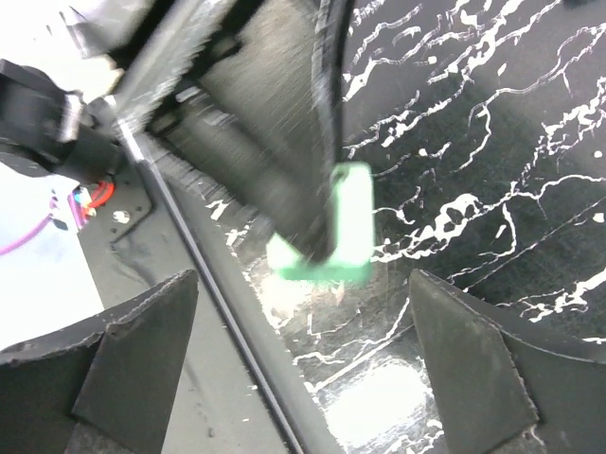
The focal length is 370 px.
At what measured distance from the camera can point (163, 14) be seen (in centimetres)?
9.8

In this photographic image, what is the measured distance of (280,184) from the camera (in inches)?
4.78

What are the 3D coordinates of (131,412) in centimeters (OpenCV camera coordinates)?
(-4.5, 4.7, 9.5)

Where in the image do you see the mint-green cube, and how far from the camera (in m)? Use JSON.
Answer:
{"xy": [346, 227], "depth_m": 0.135}

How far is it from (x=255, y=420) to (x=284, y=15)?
315 mm

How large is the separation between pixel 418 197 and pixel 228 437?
0.265m

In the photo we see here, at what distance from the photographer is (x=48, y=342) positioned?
0.079 m

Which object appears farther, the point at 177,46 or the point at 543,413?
the point at 177,46

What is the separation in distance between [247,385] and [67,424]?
0.905 ft

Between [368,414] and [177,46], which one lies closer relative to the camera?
[177,46]

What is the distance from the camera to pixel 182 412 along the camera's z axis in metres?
0.342

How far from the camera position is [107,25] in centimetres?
9.5

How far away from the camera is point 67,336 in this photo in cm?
8.4

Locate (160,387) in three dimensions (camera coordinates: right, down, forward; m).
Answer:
(-0.045, 0.048, 0.113)

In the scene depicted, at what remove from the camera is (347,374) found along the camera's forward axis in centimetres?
30.2

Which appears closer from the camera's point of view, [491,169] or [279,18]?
[279,18]

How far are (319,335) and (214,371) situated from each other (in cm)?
10.7

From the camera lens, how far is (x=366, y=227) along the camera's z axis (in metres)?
0.136
